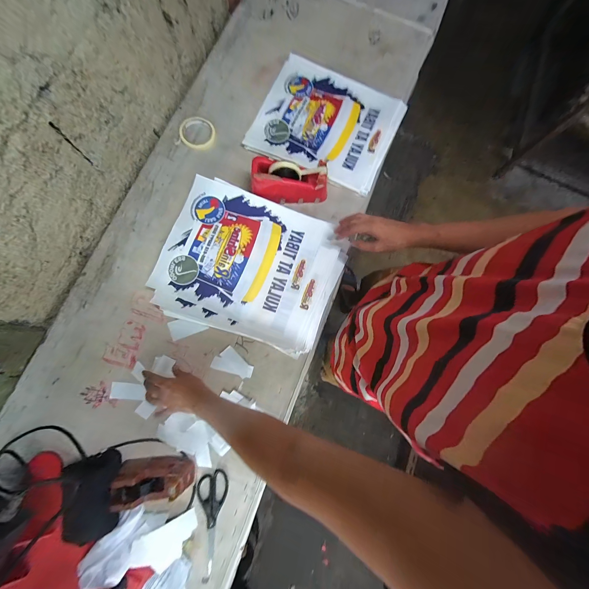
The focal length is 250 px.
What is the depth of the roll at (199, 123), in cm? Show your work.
Edges: (178, 133), (216, 133)
Actual size parallel to the image plane ≈ 10.6 cm
Size in the image = 216 − 178 = 38 px
Distance = focal length × actual size ÷ size in the image = 250 × 10.6 ÷ 38 = 69.7 cm
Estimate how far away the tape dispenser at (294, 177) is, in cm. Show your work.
Edges: (250, 177), (327, 184)
Actual size parallel to the image plane ≈ 19.8 cm
Size in the image = √((327 − 250)² + (184 − 177)²) = 77 px
Distance = focal length × actual size ÷ size in the image = 250 × 19.8 ÷ 77 = 64.3 cm
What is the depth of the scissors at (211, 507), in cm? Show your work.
Edges: (208, 473), (208, 581)
Actual size parallel to the image plane ≈ 24.3 cm
Size in the image = 581 − 473 = 108 px
Distance = focal length × actual size ÷ size in the image = 250 × 24.3 ÷ 108 = 56.2 cm
